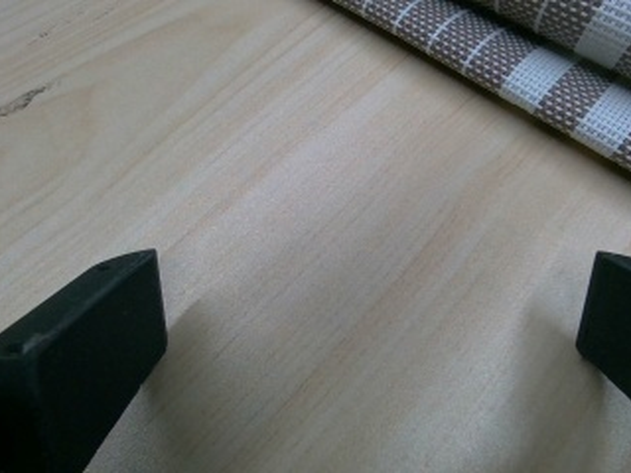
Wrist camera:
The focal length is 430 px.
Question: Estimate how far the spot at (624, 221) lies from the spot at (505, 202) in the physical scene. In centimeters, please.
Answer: 3.1 centimeters

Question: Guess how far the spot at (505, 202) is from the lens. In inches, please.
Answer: 4.4 inches

